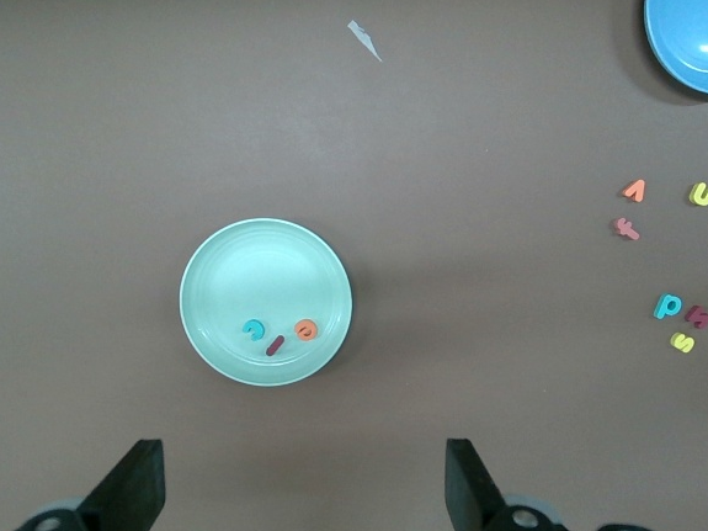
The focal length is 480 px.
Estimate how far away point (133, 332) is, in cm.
57.7
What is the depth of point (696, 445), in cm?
61.2
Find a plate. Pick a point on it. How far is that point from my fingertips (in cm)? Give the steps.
Where the fingertips would meet: pixel (306, 449), depth ≈ 16.4 cm
Plate: pixel (262, 276), depth ≈ 56.4 cm
Forward = object depth - fingertip depth = 56.4 - 16.4 = 40.0 cm
Right of the fingertips ≈ -7.6 cm
Down from the fingertips ≈ -5.3 cm
Total distance = √(forward² + right² + down²) = √(40.0² + (-7.6)² + (-5.3)²) = 41.1 cm
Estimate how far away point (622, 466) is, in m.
0.615
